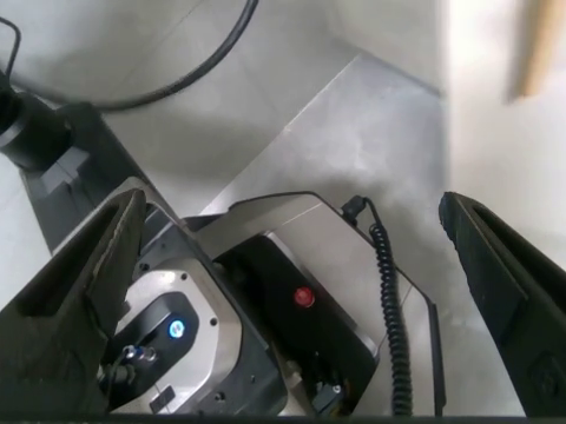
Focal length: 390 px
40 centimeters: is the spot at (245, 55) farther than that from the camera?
yes

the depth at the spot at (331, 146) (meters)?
0.909 meters

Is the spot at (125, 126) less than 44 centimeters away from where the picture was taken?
no

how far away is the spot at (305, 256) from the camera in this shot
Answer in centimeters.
56.6 centimeters

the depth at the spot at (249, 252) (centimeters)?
60.5 centimeters

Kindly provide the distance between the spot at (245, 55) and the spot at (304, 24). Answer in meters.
0.138 meters

